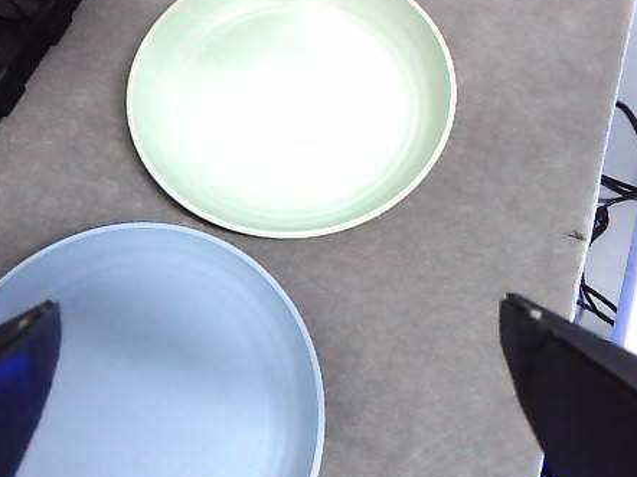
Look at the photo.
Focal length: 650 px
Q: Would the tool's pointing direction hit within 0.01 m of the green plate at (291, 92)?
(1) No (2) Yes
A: 1
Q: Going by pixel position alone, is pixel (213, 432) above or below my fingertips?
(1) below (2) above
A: 1
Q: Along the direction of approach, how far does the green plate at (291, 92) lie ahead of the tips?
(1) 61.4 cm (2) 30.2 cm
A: 2
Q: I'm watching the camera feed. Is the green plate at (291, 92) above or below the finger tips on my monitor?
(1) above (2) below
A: 1
